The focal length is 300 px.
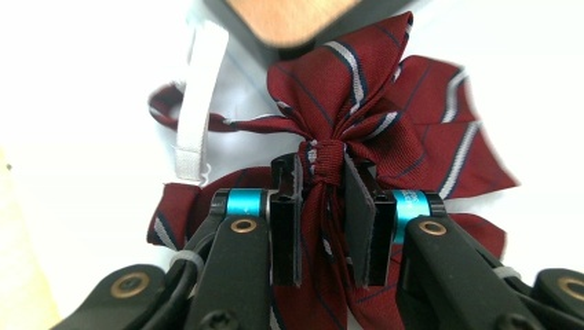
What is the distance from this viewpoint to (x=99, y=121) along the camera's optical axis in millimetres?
163

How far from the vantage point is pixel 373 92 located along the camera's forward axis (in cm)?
9.3

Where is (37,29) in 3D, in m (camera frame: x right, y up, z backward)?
(-0.160, 0.085, -0.187)

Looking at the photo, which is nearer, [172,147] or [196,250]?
[196,250]

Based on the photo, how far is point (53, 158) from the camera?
0.160 metres

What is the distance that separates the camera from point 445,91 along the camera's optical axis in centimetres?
12.4

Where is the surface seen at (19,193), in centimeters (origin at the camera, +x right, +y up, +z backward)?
(-14.3, -1.5, -15.6)

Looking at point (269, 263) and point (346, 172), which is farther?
point (346, 172)

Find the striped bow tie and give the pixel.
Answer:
(375, 103)

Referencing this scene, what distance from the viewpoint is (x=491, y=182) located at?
0.385 feet

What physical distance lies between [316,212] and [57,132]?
15.7 centimetres

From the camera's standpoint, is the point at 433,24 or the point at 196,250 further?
the point at 433,24

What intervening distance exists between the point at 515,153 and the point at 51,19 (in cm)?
27.4

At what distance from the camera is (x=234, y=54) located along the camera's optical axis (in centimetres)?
16.5

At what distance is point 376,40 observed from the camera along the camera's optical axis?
90 millimetres

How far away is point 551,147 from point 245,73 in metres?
0.152

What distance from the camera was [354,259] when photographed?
0.282 feet

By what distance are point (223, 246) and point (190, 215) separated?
0.049 m
